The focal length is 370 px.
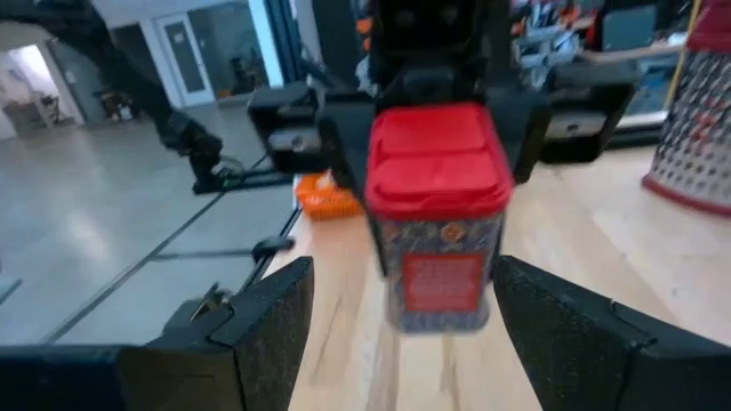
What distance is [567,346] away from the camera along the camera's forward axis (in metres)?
0.073

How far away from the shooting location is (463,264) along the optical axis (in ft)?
0.440

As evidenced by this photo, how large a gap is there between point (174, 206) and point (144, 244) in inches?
24.40

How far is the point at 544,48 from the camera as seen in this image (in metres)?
1.969

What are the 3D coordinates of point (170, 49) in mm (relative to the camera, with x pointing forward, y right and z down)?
(4893, -2635, -2108)

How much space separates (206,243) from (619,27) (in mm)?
2614

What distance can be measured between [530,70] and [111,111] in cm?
553.3

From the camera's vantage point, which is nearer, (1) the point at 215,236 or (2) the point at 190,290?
(2) the point at 190,290

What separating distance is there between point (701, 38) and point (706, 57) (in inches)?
0.87

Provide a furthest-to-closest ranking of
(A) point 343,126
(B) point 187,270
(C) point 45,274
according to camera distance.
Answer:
(C) point 45,274 → (B) point 187,270 → (A) point 343,126

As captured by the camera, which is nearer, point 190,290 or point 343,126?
point 343,126

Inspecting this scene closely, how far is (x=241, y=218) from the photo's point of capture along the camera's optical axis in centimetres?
265.1

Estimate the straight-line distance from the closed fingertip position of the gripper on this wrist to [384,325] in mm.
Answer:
271

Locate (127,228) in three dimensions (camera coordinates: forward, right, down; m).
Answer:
(2.821, -1.853, 0.166)

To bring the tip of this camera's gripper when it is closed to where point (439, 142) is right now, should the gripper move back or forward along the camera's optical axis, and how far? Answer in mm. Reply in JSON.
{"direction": "forward", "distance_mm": 32}

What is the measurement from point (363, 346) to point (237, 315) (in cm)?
29.6

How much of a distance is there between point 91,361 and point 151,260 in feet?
8.689

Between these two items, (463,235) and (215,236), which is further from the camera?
(215,236)

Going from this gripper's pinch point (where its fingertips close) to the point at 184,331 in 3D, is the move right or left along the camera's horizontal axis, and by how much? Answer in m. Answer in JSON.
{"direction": "left", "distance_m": 0.042}

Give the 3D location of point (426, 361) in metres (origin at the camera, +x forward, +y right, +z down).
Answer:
(0.317, 0.050, 0.132)

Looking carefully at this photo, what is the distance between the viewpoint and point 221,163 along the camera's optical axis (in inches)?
31.44

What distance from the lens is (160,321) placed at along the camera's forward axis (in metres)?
1.757

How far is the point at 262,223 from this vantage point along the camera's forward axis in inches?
99.13

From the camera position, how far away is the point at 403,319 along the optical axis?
156mm

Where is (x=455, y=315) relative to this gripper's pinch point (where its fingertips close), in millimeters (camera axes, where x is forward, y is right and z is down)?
(42, 25, 26)

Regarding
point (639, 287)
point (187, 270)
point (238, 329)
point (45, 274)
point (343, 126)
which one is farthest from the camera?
point (45, 274)

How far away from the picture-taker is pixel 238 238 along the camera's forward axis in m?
2.380
